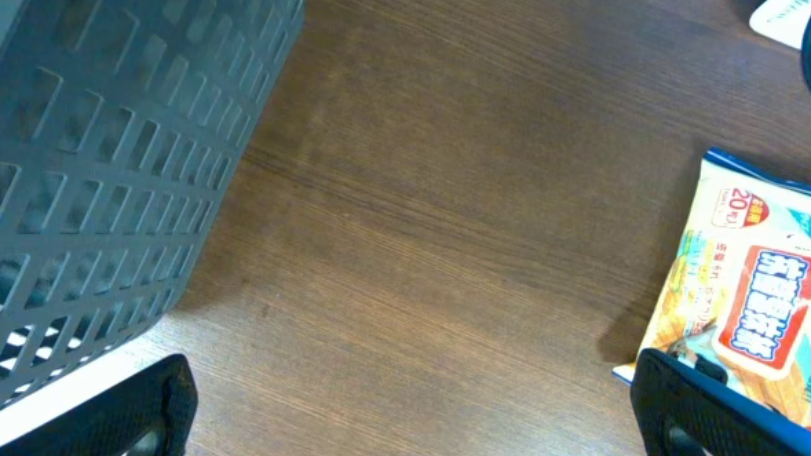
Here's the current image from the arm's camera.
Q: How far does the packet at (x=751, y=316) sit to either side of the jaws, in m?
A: Right 0.271 meters
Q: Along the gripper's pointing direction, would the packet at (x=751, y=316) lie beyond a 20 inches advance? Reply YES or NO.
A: NO
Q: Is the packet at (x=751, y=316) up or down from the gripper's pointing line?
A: Down
